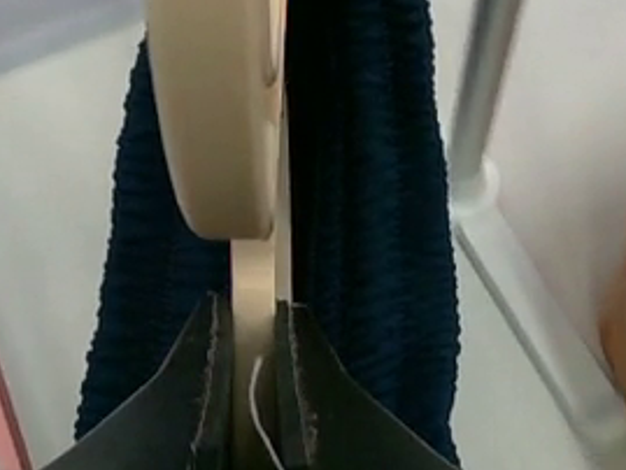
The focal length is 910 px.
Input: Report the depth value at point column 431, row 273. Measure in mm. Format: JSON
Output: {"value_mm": 178}
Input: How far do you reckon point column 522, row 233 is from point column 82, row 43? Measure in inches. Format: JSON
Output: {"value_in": 14.5}
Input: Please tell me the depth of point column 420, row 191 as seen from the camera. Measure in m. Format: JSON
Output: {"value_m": 0.181}
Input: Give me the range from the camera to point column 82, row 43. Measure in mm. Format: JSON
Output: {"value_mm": 709}
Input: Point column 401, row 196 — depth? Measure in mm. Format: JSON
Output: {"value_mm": 181}
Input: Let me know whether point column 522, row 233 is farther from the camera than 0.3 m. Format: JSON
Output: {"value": true}
